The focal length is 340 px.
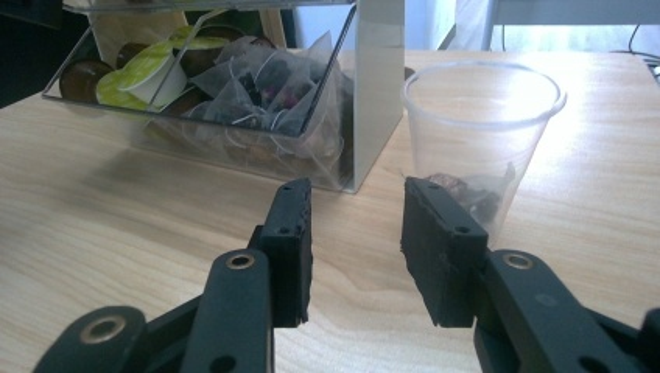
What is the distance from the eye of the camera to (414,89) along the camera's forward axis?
0.18 meters

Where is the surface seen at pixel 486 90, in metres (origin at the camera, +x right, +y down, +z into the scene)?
(0.083, -0.050, 0.178)

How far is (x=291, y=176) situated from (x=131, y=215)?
133 millimetres

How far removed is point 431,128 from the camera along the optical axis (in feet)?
0.49

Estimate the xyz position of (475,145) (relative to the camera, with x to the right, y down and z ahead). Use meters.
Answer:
(0.062, -0.017, 0.143)

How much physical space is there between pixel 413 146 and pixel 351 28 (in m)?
0.08

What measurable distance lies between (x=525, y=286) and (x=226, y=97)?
0.24 m

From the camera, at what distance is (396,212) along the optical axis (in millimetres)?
232

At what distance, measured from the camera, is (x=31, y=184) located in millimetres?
325

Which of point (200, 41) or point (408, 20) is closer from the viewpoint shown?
point (200, 41)

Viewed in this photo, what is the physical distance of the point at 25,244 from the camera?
257mm

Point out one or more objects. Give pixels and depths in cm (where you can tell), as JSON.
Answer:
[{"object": "tea bag bin", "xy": [257, 101], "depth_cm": 25.6}, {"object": "clear plastic cup", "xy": [483, 132]}]

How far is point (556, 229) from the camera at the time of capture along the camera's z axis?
0.668 feet

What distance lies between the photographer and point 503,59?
1.314 ft

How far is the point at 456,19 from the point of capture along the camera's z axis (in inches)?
94.78

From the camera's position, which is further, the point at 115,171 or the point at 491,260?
the point at 115,171

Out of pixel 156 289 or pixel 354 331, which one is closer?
pixel 354 331

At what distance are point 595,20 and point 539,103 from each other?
1.72 meters
